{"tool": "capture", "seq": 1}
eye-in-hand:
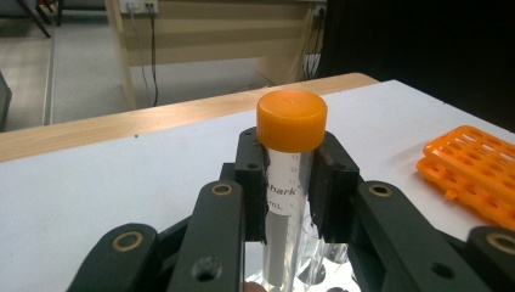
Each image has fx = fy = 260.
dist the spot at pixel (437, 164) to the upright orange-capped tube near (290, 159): 331 millimetres
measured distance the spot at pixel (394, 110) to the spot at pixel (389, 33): 980 millimetres
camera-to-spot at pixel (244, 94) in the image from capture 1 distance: 537 millimetres
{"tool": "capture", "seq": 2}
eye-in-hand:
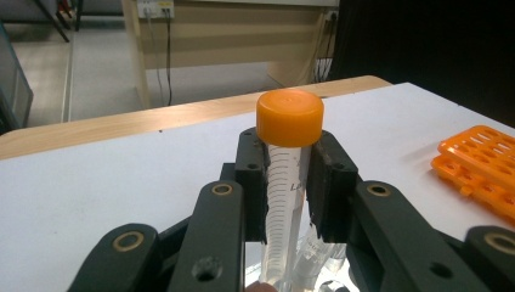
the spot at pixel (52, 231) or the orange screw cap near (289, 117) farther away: The spot at pixel (52, 231)
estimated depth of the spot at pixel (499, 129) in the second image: 477 millimetres
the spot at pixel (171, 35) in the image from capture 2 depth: 1423 millimetres
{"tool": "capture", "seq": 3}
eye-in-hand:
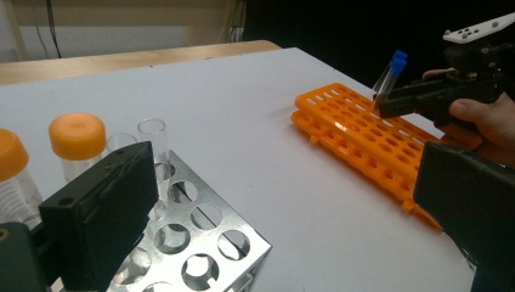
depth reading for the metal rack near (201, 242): 144 millimetres
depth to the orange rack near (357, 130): 340 millimetres
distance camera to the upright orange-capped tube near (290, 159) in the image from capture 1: 89 millimetres
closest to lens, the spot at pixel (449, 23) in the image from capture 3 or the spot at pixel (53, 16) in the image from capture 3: The spot at pixel (449, 23) in the image from capture 3
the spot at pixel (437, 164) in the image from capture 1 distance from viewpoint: 336 millimetres
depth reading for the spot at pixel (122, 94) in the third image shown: 361 millimetres
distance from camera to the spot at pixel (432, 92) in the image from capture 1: 1140 millimetres
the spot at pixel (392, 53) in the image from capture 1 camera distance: 1277 millimetres
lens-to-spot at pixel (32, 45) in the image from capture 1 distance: 2470 millimetres
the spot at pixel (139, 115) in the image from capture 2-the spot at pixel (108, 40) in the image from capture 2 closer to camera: The spot at pixel (139, 115) in the image from capture 2
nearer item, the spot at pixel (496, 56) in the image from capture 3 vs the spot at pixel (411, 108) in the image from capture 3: The spot at pixel (496, 56) in the image from capture 3
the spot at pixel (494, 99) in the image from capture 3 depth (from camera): 306 millimetres
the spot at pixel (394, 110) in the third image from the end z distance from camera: 507 millimetres
